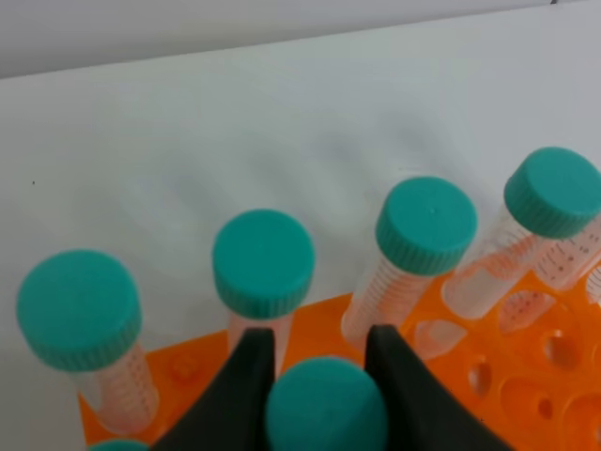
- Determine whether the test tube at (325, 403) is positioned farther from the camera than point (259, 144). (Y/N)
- N
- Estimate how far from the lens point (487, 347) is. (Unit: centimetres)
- Roughly 19.6 cm from the viewpoint.
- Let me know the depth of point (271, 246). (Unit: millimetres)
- Close to 127 mm.
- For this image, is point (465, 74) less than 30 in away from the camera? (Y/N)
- Y
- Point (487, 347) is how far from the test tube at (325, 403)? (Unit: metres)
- Roughly 0.115 m in a straight line.
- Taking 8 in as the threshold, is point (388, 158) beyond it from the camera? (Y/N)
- Y
